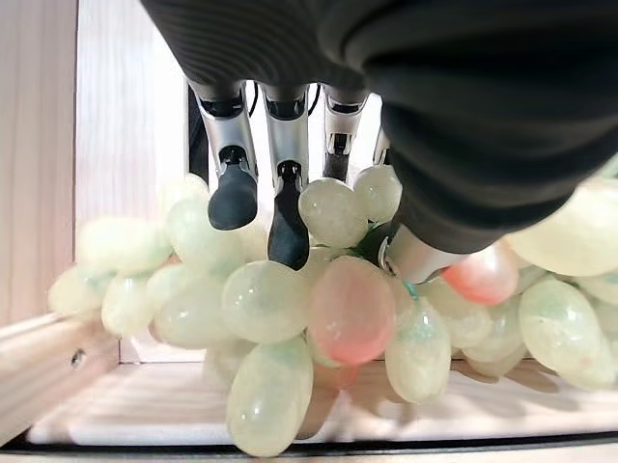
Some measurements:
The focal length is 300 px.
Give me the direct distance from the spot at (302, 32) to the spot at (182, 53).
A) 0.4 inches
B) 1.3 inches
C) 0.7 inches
B)
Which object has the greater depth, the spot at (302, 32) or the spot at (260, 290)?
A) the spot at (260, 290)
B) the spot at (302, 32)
A)
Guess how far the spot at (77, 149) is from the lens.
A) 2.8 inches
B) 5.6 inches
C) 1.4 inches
B)
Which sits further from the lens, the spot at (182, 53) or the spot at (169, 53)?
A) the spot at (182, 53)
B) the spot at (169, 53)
B)
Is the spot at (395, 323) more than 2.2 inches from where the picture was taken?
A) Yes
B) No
A)
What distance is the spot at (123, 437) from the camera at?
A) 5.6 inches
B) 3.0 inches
B)
